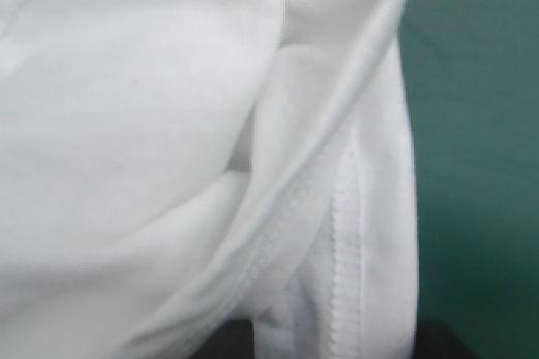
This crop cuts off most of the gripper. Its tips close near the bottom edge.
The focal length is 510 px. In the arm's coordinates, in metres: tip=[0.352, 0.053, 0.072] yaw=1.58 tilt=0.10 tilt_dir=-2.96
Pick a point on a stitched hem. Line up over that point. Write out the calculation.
Stitched hem: pixel (343, 299)
Where the gripper would land: (335, 357)
Gap right in the image ≈ 0.001 m
Gap up in the image ≈ 0.019 m
Image right, in the arm's axes = (cos(yaw), sin(yaw)) = (cos(1.58), sin(1.58)) = (-0.009, 1.000)
Image up, in the arm's axes = (-sin(yaw), cos(yaw)) = (-1.000, -0.009)
Move = gap right * image right + gap up * image up = 0.001 * (-0.009, 1.000) + 0.019 * (-1.000, -0.009) = (-0.019, 0.001) m
New position = tip + move = (0.352, 0.053) + (-0.019, 0.001) = (0.333, 0.054) m
Length of the move = sqrt((-0.019)^2 + 0.001^2) = 0.019 m
Lined up before the move (within 0.02 m)? 0.019 < 0.02, so yes
